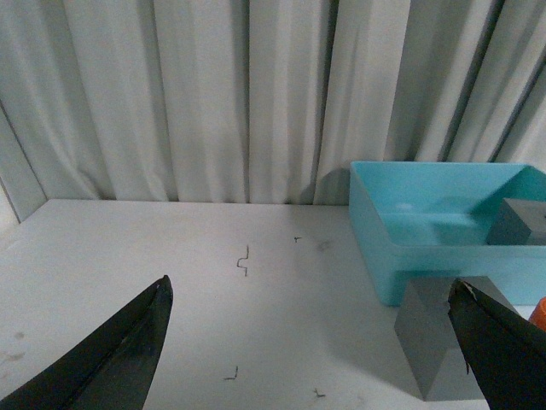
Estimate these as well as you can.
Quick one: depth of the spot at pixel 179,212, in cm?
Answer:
61.8 centimetres.
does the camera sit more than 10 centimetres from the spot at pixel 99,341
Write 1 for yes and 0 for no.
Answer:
0
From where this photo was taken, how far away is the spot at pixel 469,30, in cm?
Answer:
47.0 centimetres.
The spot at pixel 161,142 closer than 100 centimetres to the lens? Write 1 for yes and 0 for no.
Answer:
1
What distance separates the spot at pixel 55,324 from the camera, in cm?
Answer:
40.8 centimetres.
